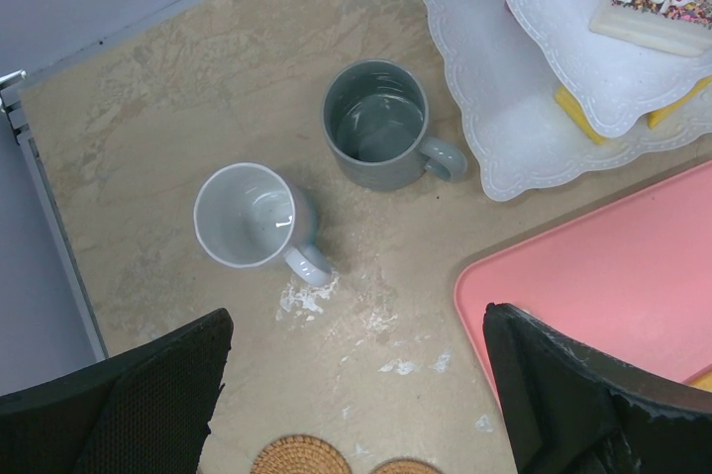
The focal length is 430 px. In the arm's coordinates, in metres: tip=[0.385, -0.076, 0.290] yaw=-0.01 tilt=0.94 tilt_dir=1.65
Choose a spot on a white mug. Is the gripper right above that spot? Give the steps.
White mug: at (255, 225)
Going straight down, the gripper lands at: (410, 296)
Error right in the image: about -0.156 m
Error up in the image: about 0.070 m
Image right, in the arm's axes = (cos(yaw), sin(yaw)) = (cos(-0.01), sin(-0.01)) = (1.000, -0.010)
Image up, in the arm's axes = (-sin(yaw), cos(yaw)) = (0.010, 1.000)
Move = error right * image right + error up * image up = -0.156 * (1.000, -0.010) + 0.070 * (0.010, 1.000) = (-0.155, 0.072) m
New position = tip + move = (0.385, -0.076) + (-0.155, 0.072) = (0.230, -0.004) m
Distance to move = sqrt((-0.155)^2 + 0.072^2) = 0.171 m
Lined up (within 0.02 m)? 0.171 >= 0.02, so no
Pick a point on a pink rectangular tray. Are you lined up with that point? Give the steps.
Pink rectangular tray: at (661, 279)
Going straight down, the gripper lands at: (410, 296)
Error right in the image: about 0.235 m
Error up in the image: about 0.016 m
Image right, in the arm's axes = (cos(yaw), sin(yaw)) = (cos(-0.01), sin(-0.01)) = (1.000, -0.010)
Image up, in the arm's axes = (-sin(yaw), cos(yaw)) = (0.010, 1.000)
Move = error right * image right + error up * image up = 0.235 * (1.000, -0.010) + 0.016 * (0.010, 1.000) = (0.235, 0.014) m
New position = tip + move = (0.385, -0.076) + (0.235, 0.014) = (0.620, -0.062) m
Distance to move = sqrt(0.235^2 + 0.014^2) = 0.235 m
Lined up (within 0.02 m)? 0.235 >= 0.02, so no
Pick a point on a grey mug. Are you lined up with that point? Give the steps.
Grey mug: at (375, 109)
Going straight down, the gripper lands at: (410, 296)
Error right in the image: about -0.031 m
Error up in the image: about 0.178 m
Image right, in the arm's axes = (cos(yaw), sin(yaw)) = (cos(-0.01), sin(-0.01)) = (1.000, -0.010)
Image up, in the arm's axes = (-sin(yaw), cos(yaw)) = (0.010, 1.000)
Move = error right * image right + error up * image up = -0.031 * (1.000, -0.010) + 0.178 * (0.010, 1.000) = (-0.029, 0.178) m
New position = tip + move = (0.385, -0.076) + (-0.029, 0.178) = (0.356, 0.102) m
Distance to move = sqrt((-0.029)^2 + 0.178^2) = 0.180 m
Lined up (within 0.02 m)? 0.180 >= 0.02, so no
